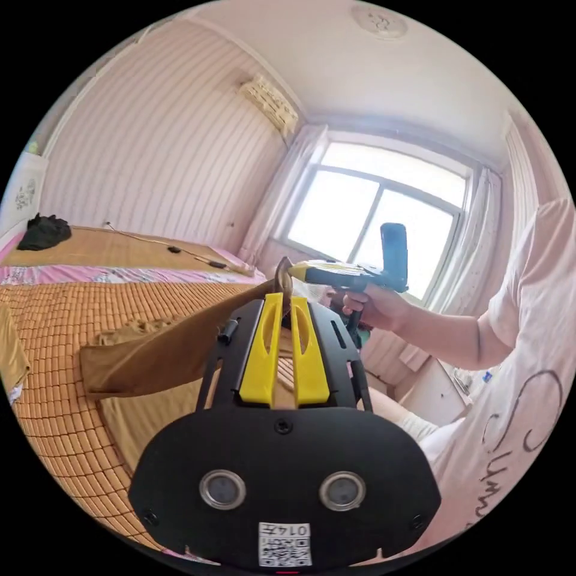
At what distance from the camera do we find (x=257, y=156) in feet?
5.648

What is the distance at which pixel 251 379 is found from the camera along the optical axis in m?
0.066

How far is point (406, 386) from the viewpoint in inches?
54.04

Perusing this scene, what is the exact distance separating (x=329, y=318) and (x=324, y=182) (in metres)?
2.463

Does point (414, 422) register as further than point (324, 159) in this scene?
No

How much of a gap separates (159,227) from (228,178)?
0.964 m

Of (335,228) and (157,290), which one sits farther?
(335,228)

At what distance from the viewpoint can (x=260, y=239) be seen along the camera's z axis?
2082 millimetres

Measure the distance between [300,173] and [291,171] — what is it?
5.85 inches

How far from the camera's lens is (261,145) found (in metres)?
1.658

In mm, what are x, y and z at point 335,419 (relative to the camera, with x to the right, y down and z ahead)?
(15, 42, 47)

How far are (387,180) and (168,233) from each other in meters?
2.566

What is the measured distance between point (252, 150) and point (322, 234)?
4.652ft

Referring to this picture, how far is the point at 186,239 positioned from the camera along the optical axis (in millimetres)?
1638

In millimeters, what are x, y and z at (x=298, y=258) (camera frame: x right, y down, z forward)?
(94, -451, 2118)

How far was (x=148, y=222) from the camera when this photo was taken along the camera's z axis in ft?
3.962

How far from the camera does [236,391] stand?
0.061 meters

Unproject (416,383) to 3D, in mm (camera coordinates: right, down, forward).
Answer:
(1212, 863, 1237)

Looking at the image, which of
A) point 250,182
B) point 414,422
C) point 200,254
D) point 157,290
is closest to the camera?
point 414,422

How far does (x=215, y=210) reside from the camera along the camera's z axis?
1745 millimetres

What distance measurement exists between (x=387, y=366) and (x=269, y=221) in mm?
2253

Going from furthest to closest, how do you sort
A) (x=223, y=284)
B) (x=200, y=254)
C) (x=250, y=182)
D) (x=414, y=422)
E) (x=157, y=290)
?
(x=250, y=182) > (x=200, y=254) > (x=223, y=284) > (x=157, y=290) > (x=414, y=422)
